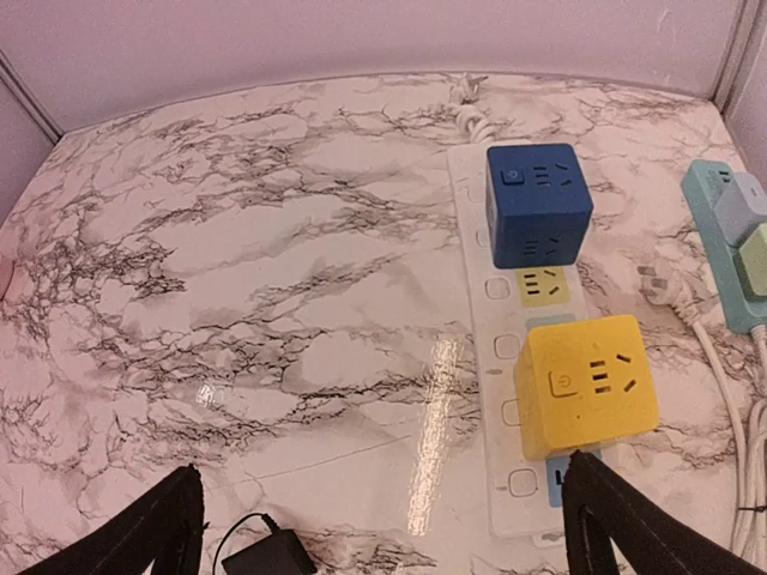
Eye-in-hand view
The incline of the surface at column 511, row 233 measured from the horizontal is 89 degrees.
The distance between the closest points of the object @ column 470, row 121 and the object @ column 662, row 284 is 17cm.
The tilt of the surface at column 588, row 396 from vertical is 88 degrees.
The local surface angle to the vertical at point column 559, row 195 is 86 degrees.
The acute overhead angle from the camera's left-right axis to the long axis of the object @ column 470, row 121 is 84 degrees.
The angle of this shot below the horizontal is 58 degrees.
